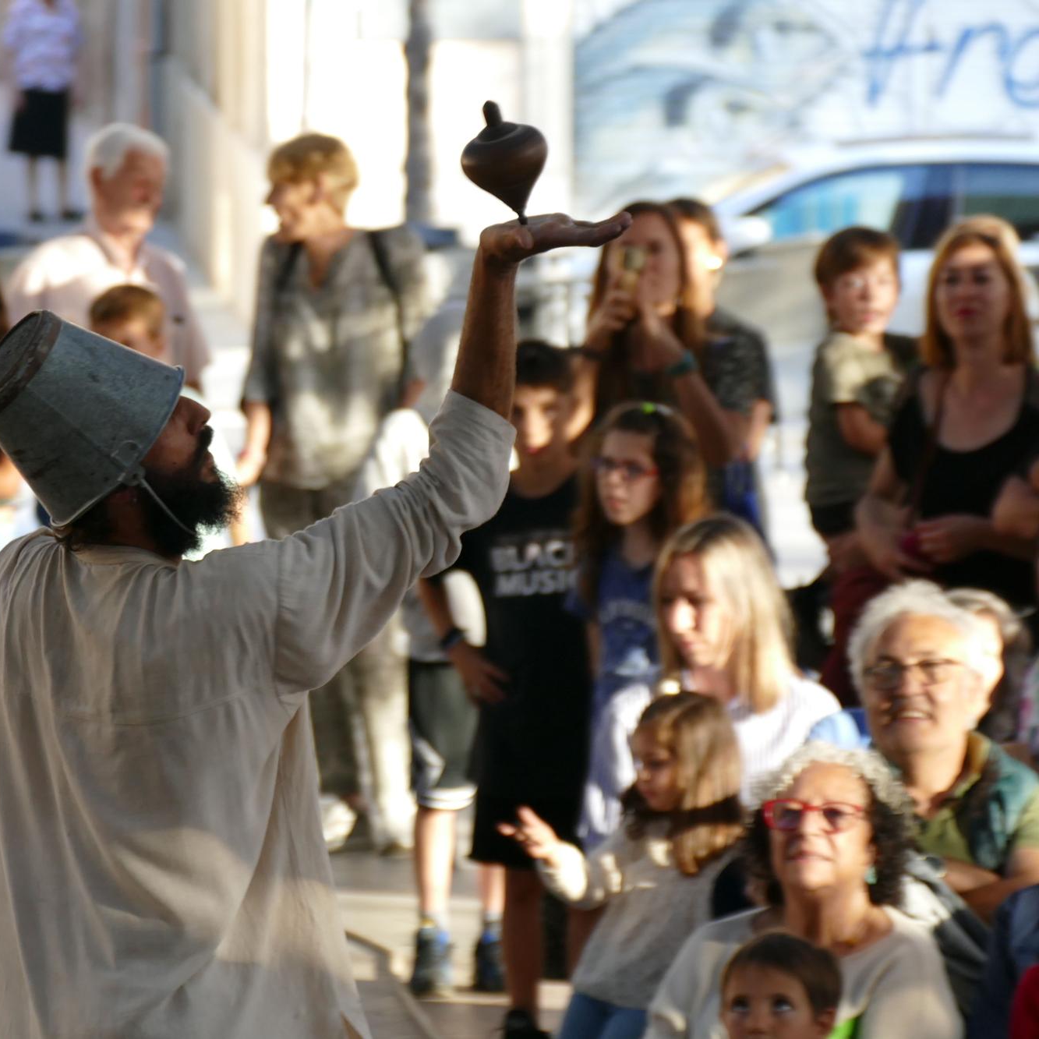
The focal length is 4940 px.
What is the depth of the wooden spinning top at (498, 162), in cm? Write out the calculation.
Opposite edges: (487, 100), (524, 223)
Real span ≈ 15.4 cm
Span in pixels = √((524 − 487)² + (223 − 100)²) = 128 px
Depth = focal length × real span / span in pixels = 4940 × 15.4 / 128 = 594.3 cm
